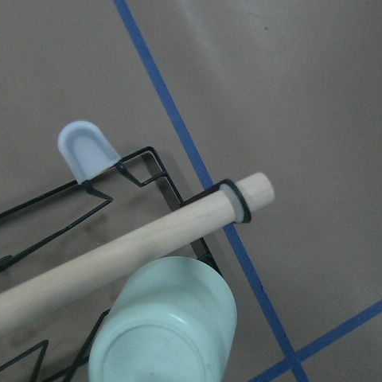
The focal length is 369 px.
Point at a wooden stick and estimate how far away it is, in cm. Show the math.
Pixel: (96, 263)
Opposite edges: (75, 257), (91, 291)
Span in the image = sqrt((91 - 75)^2 + (291 - 257)^2) = 38 px
True span: about 1.3 cm
Distance from the camera = focal length * true span / span in the image = 369 * 1.3 / 38 = 12.6 cm
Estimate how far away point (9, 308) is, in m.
0.129
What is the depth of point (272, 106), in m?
0.348
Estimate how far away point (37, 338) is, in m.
0.293
